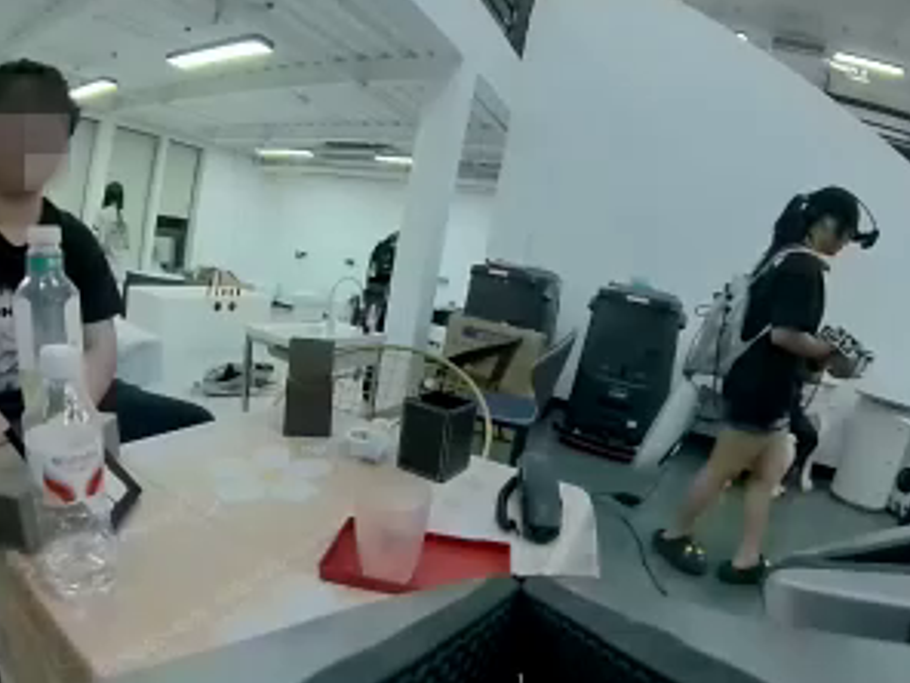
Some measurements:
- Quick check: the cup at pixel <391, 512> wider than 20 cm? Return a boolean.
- false
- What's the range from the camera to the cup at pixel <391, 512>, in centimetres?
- I'd say 40.4 cm.
